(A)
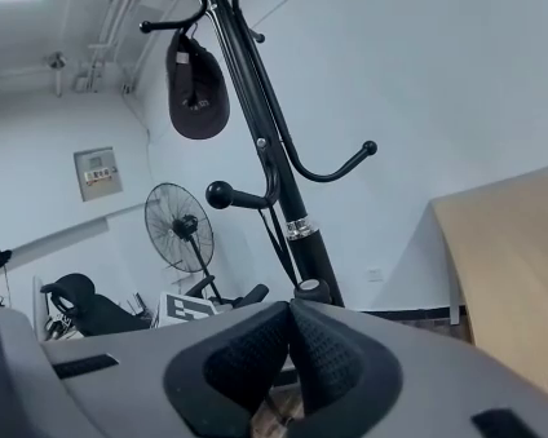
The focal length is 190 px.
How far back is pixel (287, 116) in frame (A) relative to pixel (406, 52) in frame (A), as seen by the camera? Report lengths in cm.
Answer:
about 48.2 cm
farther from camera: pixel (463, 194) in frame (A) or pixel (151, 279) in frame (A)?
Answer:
pixel (151, 279) in frame (A)
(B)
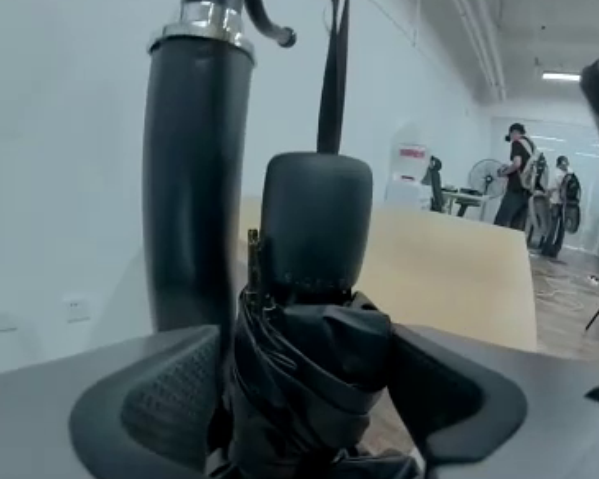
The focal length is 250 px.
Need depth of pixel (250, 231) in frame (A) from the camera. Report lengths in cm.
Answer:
about 168.8 cm
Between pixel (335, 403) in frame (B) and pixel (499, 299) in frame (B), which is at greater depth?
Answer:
pixel (499, 299) in frame (B)
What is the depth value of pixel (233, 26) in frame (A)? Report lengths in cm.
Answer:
about 22.7 cm
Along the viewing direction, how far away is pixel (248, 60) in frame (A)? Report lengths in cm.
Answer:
about 23.9 cm
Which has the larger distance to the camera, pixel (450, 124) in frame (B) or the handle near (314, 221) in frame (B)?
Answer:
pixel (450, 124) in frame (B)
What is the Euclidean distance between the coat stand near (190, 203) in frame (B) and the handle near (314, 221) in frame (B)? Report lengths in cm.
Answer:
about 5.8 cm
